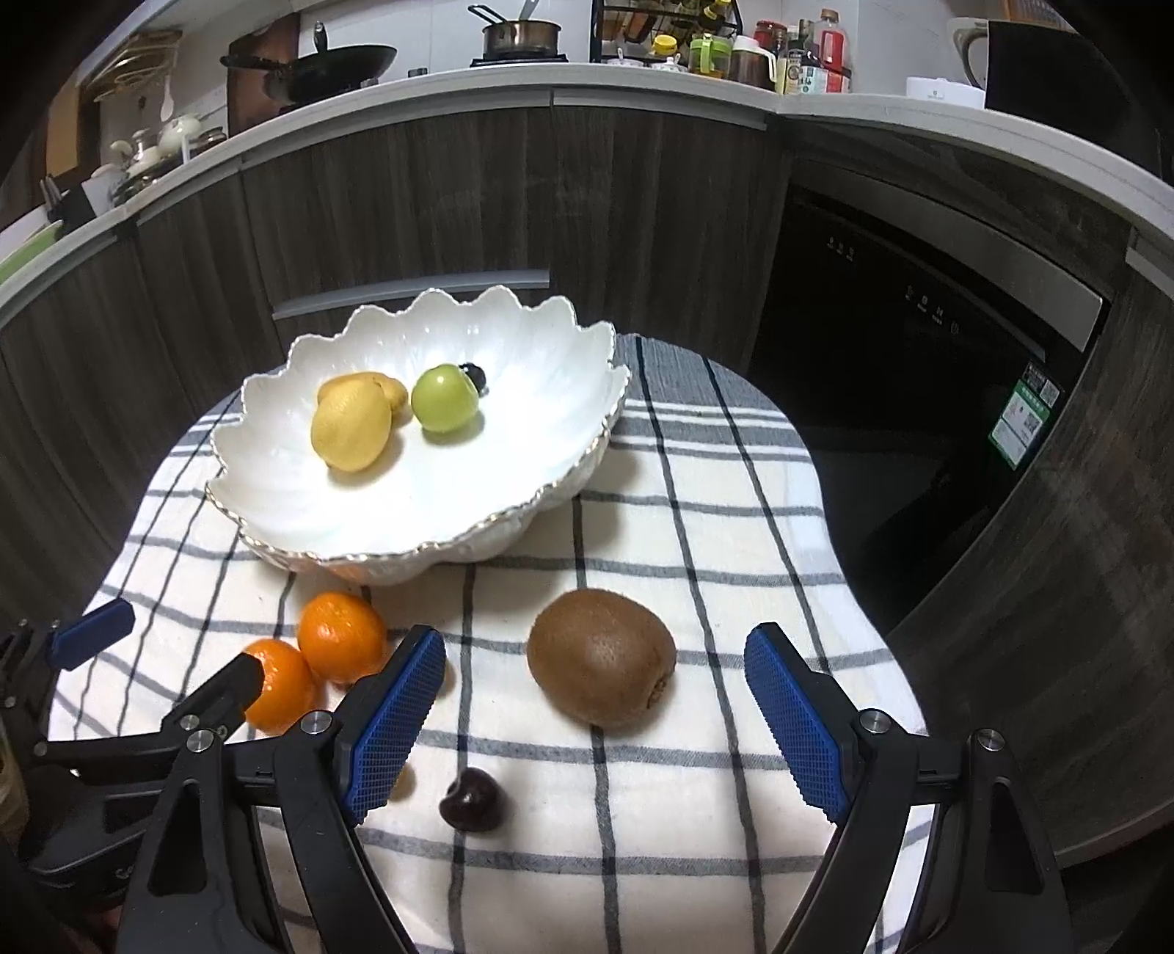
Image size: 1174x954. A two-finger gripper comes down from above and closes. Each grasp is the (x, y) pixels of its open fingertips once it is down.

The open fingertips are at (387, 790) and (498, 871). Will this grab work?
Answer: No

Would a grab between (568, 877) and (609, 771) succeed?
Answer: No

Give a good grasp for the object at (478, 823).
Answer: [[454, 853], [503, 754]]

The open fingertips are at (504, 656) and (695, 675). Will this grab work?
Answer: Yes

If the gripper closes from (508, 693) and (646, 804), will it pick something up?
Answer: No

